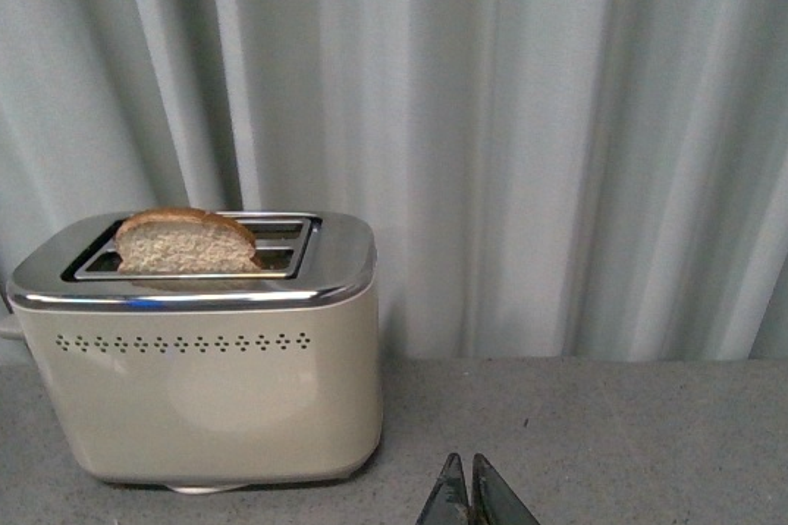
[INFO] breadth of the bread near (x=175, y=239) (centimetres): 4.5
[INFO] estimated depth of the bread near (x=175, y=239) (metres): 0.386
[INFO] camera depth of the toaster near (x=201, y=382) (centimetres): 40.6
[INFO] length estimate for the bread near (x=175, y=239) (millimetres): 92
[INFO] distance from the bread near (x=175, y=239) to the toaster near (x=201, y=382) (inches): 3.9
